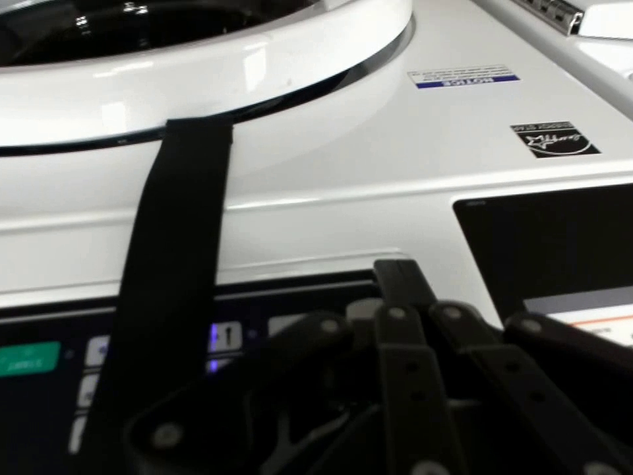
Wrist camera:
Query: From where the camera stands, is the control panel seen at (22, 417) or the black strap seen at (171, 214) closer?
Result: The control panel.
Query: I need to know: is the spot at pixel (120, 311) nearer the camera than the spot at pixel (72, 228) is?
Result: Yep.
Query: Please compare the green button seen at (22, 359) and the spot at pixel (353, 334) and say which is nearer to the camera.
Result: The spot at pixel (353, 334).
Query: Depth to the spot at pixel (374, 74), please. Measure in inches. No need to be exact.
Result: 14 inches.
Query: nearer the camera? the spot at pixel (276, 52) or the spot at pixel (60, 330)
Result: The spot at pixel (60, 330).
